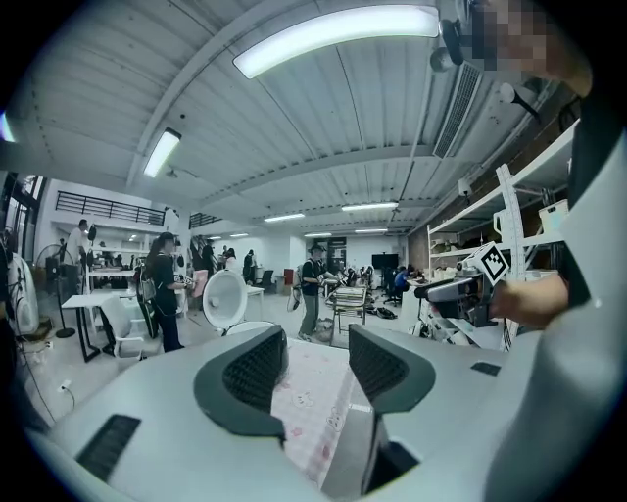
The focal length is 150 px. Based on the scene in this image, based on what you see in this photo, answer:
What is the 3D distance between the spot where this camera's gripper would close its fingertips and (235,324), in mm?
701

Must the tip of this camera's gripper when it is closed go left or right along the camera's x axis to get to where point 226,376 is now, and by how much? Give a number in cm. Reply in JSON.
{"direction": "left", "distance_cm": 4.6}

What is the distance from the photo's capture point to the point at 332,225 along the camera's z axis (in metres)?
4.868

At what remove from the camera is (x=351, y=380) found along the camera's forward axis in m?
0.535

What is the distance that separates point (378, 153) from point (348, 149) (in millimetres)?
447

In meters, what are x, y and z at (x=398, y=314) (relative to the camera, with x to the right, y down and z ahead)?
(2.214, 1.537, 3.364)

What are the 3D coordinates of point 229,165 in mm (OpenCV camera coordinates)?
(-1426, -1551, 2147)

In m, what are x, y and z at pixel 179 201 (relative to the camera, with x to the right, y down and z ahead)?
(-3.328, -1.340, 2.879)

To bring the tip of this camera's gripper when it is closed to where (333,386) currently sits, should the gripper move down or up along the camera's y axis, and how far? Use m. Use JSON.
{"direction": "down", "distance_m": 0.505}

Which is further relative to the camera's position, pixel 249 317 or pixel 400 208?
pixel 400 208

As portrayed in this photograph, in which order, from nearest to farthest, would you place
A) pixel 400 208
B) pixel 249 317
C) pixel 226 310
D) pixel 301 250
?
pixel 226 310 → pixel 249 317 → pixel 400 208 → pixel 301 250

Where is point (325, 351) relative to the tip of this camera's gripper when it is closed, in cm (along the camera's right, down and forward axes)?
(7.2, 51.9, 67.5)

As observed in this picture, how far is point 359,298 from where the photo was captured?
6.325 feet

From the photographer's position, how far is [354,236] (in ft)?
15.844

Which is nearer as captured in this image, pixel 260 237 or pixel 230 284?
pixel 230 284

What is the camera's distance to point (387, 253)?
455.7cm

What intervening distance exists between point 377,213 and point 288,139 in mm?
3504

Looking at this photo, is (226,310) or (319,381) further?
(226,310)

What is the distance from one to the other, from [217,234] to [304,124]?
433.6 cm

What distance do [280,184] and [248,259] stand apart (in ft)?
9.130

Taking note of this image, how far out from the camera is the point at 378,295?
4.534 metres

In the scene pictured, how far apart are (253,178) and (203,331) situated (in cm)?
306.8

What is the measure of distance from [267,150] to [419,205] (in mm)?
3816

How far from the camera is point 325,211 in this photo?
423.1 centimetres

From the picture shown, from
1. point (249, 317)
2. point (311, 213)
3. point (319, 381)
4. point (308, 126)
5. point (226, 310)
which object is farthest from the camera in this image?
point (311, 213)

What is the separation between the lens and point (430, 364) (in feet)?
0.127

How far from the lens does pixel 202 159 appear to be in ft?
6.051
